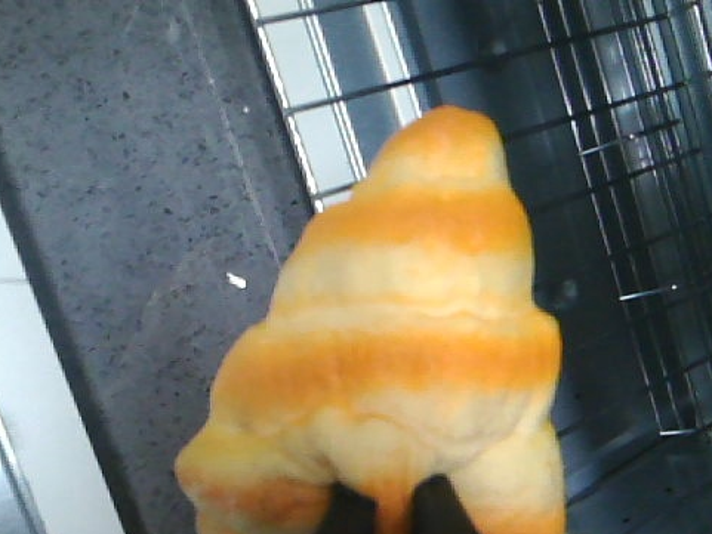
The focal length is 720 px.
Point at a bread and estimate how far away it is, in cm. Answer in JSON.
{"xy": [400, 363], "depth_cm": 10.5}
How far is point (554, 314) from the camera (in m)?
0.296
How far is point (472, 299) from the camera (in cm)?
11.1
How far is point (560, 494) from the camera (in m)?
0.123
